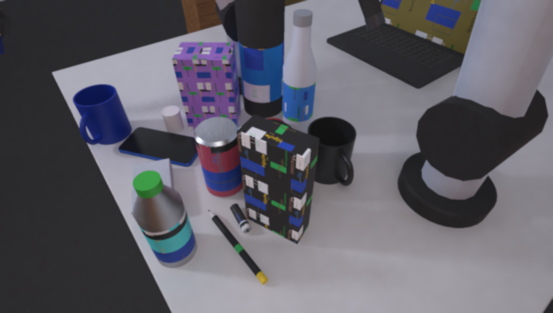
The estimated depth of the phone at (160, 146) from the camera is 601mm.
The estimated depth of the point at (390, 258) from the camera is 445mm.
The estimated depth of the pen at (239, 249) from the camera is 445mm.
